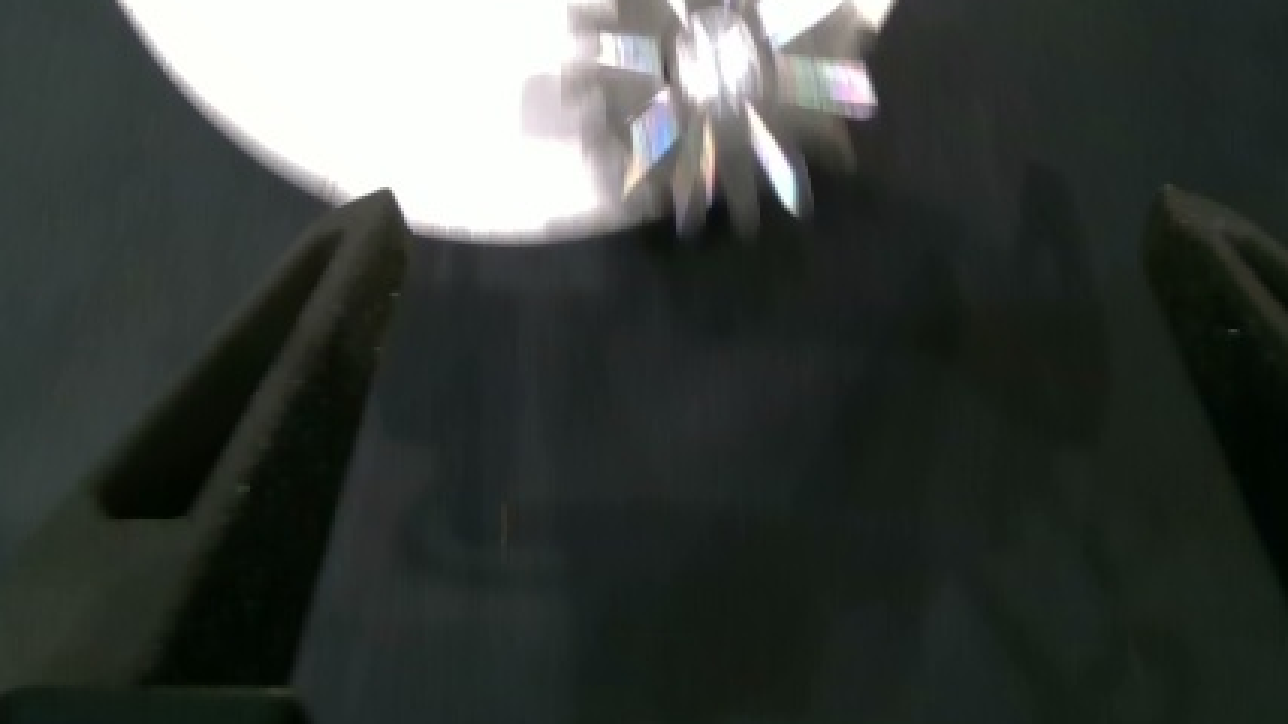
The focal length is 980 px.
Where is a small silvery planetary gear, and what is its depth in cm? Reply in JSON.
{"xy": [725, 70], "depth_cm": 13.7}
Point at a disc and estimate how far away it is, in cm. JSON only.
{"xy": [363, 40], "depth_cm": 16.2}
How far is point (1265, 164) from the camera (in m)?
0.17
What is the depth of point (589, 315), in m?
0.18
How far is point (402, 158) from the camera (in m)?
0.17
